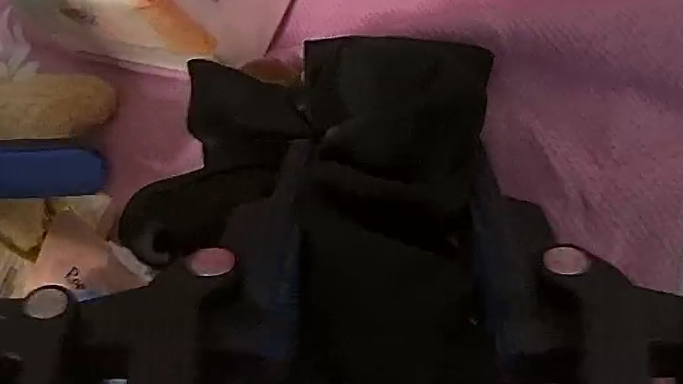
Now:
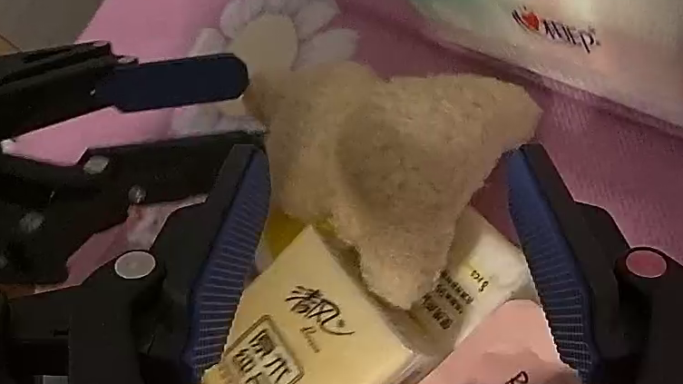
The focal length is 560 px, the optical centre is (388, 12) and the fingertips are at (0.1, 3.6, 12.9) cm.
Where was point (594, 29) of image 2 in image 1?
[84, 6]
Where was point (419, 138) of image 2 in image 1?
out of view
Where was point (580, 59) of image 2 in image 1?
[109, 35]
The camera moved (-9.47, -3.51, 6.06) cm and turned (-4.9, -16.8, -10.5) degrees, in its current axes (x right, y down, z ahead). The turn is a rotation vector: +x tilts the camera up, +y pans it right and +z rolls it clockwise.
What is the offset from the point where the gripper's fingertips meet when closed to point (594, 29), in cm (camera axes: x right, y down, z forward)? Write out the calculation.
Match in image 1: (84, 6)
Lens distortion: too large to triangulate
Depth ≈ 12.6 cm
Right of the camera ≈ 4.9 cm
Down from the camera ≈ 0.4 cm
From the fingertips = (right, down, depth) - fingertips = (4.9, 0.4, 12.6) - (0.1, 3.6, 12.9) = (4.8, -3.2, -0.3) cm
Between the fingers? no
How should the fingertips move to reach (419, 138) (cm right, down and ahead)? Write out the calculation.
Match in image 1: out of view, so can't triangulate
Depth ≈ 14.3 cm
Right of the camera = (x - centre x) × depth / focal length = (419 - 388) × 14.3 / 560 = 0.8 cm
Down from the camera = (y - centre y) × depth / focal length = (138 - 12) × 14.3 / 560 = 3.2 cm
From the fingertips = (right, down, depth) - fingertips = (0.8, 3.2, 14.3) - (0.1, 3.6, 12.9) = (0.7, -0.4, 1.4) cm
Between the fingers? maybe
